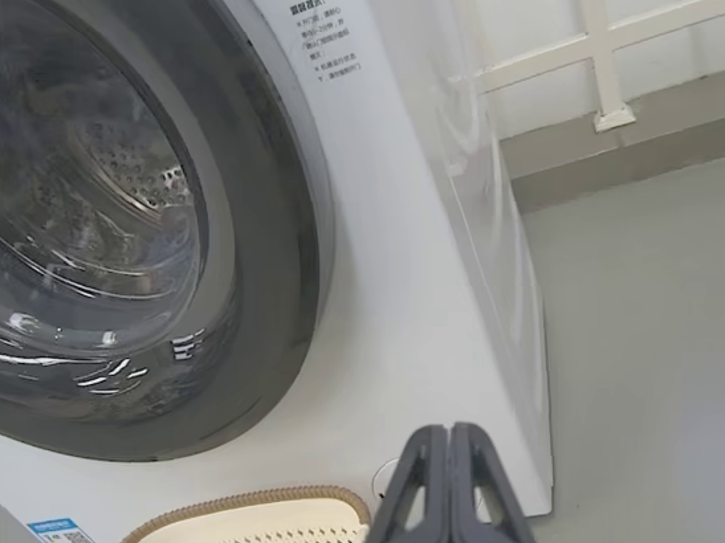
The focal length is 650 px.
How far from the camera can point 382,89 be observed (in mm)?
402

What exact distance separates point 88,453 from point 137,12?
1.254 feet

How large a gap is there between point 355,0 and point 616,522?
1.548ft

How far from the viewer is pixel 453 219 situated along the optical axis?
448 millimetres

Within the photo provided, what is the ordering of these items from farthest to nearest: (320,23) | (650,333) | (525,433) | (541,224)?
(541,224) > (650,333) > (525,433) > (320,23)

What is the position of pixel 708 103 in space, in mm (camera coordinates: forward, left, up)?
(1159, -629, 307)

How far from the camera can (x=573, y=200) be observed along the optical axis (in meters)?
1.177

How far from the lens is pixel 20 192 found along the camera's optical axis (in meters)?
0.544

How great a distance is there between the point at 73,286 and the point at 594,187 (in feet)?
2.946

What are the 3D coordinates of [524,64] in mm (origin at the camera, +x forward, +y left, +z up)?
(1138, -280, 357)

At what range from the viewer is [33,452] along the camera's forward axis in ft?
2.104

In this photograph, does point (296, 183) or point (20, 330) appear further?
point (20, 330)

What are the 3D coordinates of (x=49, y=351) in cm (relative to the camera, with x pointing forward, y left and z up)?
(56.9, 26.3, -6.9)

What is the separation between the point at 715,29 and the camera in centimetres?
116.1

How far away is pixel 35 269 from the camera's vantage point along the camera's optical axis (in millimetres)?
593

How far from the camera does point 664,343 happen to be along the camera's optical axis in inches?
29.09

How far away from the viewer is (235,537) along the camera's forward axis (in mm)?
615

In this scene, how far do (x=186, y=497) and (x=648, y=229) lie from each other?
30.32 inches

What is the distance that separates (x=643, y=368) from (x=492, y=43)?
68.3 cm

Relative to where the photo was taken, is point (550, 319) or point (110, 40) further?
point (550, 319)

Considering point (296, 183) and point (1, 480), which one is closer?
point (296, 183)

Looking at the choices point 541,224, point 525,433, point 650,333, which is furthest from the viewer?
point 541,224

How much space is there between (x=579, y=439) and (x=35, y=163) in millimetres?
559
